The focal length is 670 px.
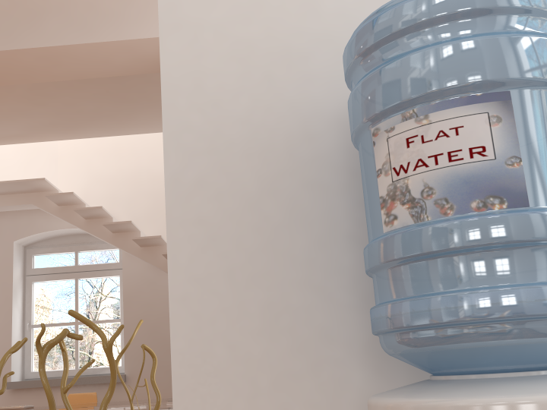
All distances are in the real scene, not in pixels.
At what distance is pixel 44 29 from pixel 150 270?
406 cm

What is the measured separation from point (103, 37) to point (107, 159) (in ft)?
13.5

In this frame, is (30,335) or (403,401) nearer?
(403,401)

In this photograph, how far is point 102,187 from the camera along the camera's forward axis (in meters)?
8.03

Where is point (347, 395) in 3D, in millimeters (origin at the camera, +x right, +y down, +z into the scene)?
(139, 359, 1272)

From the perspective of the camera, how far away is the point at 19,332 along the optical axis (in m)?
7.85

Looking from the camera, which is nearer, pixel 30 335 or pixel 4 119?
pixel 4 119

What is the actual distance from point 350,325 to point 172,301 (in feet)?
1.14

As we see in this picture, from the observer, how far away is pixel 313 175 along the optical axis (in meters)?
1.38

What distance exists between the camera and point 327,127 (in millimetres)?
1399

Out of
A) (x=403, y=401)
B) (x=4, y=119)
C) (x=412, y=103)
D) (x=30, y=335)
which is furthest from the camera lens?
(x=30, y=335)

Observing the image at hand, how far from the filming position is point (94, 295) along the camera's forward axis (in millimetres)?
9814

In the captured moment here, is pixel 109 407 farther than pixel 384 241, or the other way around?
pixel 109 407

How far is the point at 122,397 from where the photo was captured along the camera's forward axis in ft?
24.4

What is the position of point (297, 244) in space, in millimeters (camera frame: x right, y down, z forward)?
(47, 79, 1342)

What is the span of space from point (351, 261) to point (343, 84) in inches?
14.7

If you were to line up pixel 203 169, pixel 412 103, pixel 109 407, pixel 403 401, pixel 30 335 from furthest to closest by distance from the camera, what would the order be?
pixel 30 335 → pixel 109 407 → pixel 203 169 → pixel 412 103 → pixel 403 401

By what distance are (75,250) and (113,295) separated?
5.93 feet

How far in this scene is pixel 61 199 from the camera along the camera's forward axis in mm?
7021

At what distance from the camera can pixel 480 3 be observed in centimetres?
97

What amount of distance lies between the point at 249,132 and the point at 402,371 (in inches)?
22.1

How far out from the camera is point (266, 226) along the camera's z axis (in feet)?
4.43

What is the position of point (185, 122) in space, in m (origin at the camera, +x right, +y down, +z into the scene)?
(-0.18, -0.17, 1.41)
